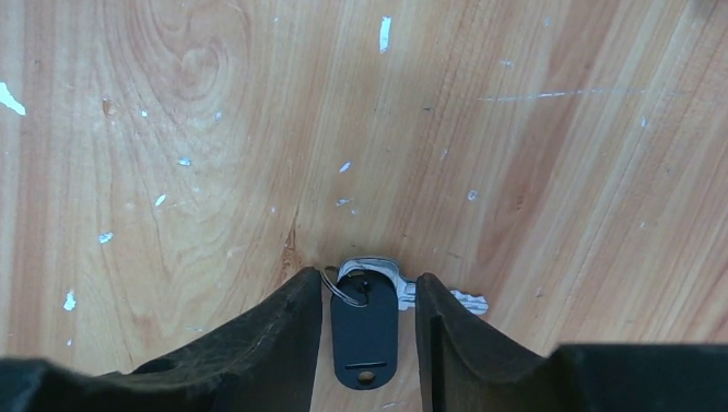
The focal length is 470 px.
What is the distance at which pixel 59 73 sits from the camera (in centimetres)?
12.5

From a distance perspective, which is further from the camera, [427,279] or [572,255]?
[572,255]

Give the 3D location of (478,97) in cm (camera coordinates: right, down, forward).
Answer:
(3.3, -3.1, 13.4)

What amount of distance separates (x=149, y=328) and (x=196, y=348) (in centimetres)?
7.9

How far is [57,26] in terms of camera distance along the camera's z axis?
0.121 m

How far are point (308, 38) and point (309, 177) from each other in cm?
3.8

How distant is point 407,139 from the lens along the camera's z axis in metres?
0.137

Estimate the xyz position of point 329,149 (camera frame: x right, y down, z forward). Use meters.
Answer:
(-0.010, -0.016, 0.137)

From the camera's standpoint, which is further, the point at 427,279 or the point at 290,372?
the point at 427,279

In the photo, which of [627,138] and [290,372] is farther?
[627,138]

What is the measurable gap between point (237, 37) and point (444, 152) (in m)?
0.065

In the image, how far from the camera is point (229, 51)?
0.126 metres

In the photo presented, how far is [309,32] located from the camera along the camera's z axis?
0.411ft

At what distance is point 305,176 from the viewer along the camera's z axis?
0.457 ft

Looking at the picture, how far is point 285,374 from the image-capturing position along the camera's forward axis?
0.319ft

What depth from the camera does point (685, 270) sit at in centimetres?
16.1

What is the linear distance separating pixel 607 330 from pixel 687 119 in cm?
7.9

